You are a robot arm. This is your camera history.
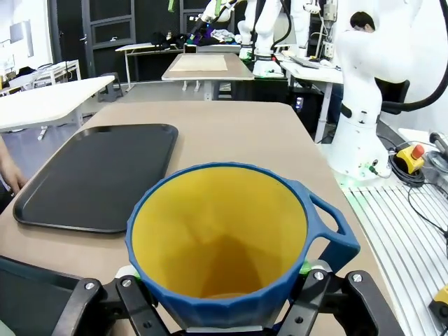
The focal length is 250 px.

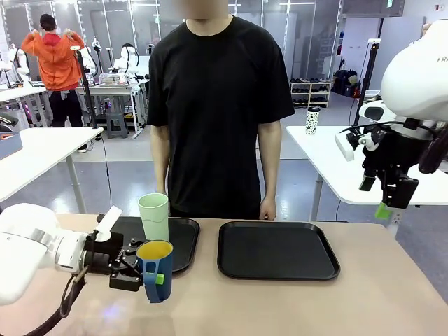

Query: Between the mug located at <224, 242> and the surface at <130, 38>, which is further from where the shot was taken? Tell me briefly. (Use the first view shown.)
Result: The surface at <130, 38> is deeper.
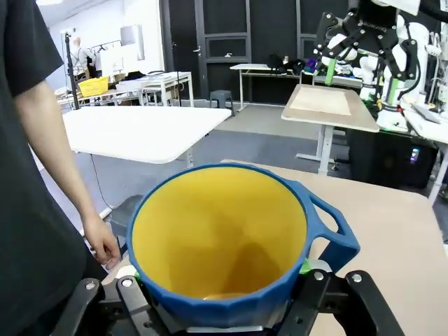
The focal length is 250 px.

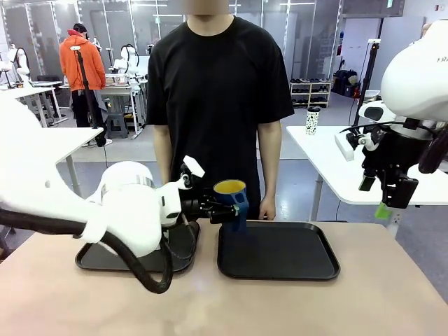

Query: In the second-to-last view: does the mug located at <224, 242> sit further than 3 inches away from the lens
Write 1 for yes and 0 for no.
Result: 1
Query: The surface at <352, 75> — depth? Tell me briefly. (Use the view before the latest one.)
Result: Roughly 124.4 inches.
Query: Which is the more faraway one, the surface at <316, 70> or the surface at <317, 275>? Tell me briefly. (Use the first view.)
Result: The farther one is the surface at <316, 70>.
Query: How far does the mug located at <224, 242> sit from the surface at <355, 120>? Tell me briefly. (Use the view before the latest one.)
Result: It's about 60.4 inches.
